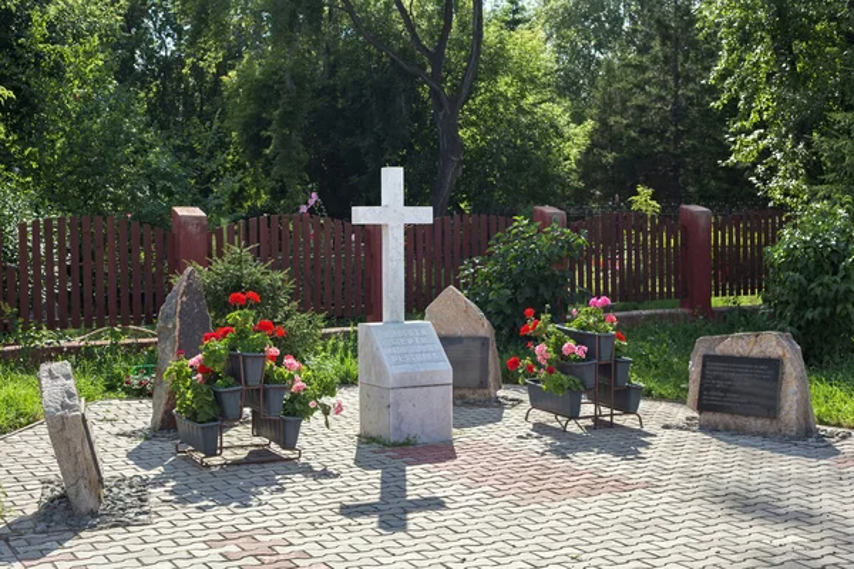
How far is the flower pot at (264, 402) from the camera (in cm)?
911.7
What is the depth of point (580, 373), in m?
10.312
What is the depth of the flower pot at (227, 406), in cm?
891.4
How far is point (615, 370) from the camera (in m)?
10.508
